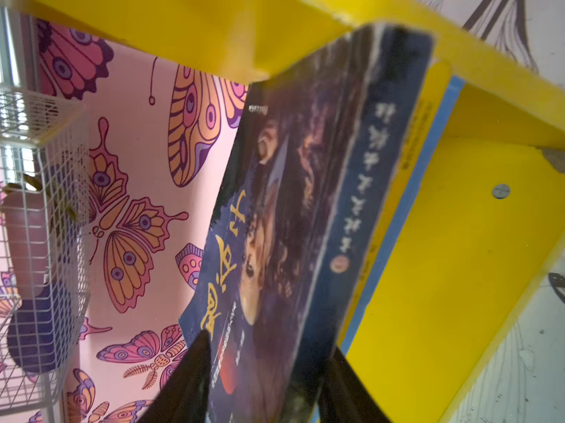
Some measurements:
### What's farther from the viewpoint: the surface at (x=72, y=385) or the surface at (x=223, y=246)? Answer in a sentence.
The surface at (x=72, y=385) lies farther out.

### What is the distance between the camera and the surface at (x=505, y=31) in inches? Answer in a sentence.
That's 8 inches.

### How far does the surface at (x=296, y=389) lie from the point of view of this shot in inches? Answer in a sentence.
It's about 3 inches away.

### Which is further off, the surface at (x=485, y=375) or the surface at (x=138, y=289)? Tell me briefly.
The surface at (x=138, y=289), by depth.

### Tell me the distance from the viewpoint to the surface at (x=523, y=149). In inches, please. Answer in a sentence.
I'd estimate 7 inches.

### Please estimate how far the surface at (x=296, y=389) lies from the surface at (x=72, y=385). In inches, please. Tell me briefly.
Straight line: 25 inches.

